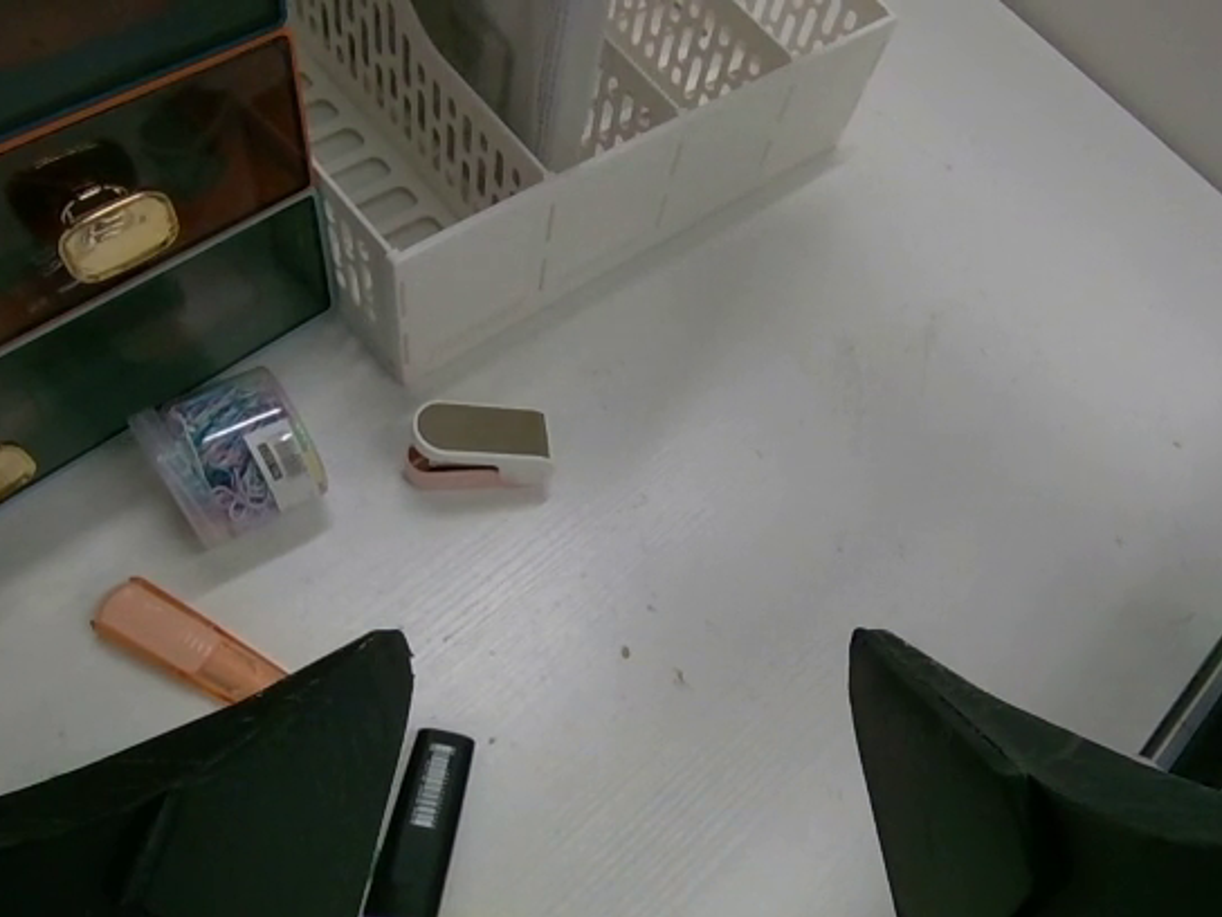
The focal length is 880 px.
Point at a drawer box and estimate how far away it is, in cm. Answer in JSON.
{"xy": [55, 219], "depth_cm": 27.7}
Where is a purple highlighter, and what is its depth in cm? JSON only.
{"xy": [409, 877], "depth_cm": 32.7}
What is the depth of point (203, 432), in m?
0.335
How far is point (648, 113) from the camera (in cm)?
45.5
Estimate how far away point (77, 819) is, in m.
0.071
